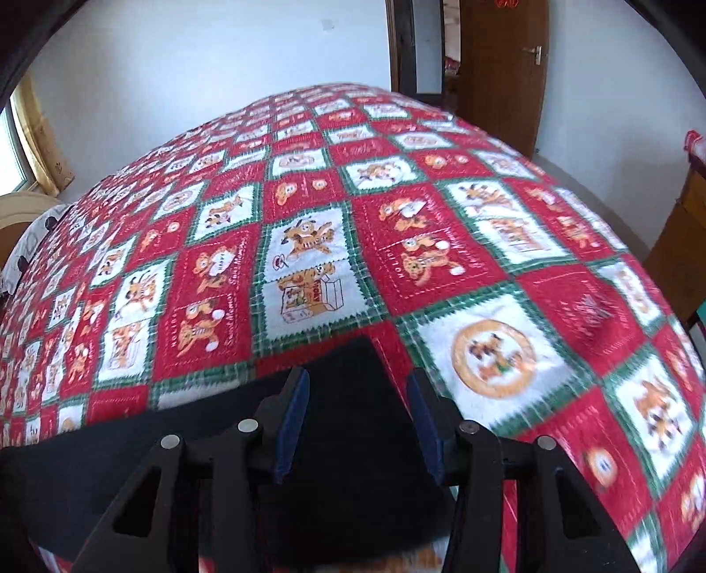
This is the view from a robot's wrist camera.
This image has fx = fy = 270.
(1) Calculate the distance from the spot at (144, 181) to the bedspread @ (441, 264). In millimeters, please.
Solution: roughly 720 millimeters
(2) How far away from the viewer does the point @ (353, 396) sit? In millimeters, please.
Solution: roughly 141 millimeters
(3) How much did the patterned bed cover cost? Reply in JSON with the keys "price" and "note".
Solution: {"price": null, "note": "The photo doesn't show what the bed cover cost, so I can't tell."}
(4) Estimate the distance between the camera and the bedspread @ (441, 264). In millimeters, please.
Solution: roughly 199 millimeters
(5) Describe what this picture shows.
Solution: Black gripper fingers with blue pads reach over a dark piece of cloth lying on a bed with a red, white and green checked cover printed with cartoon figures, in a room with pale walls and a brown door.
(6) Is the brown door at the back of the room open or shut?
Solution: The brown door is open.
